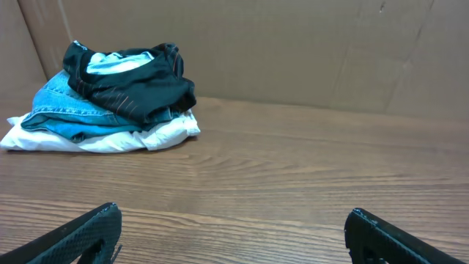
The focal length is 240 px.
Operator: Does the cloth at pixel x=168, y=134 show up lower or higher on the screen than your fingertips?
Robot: Higher.
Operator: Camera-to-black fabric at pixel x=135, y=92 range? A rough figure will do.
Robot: 38 centimeters.
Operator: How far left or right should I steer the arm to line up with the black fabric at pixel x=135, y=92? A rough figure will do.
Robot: Left: 16 centimeters.
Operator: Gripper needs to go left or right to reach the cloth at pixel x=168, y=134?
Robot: Left.
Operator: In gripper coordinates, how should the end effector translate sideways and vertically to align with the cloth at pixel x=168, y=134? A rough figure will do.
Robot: Left: 11 centimeters, down: 10 centimeters.
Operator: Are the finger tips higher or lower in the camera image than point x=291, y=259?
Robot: Higher.
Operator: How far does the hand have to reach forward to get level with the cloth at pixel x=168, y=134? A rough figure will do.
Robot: 28 centimeters.
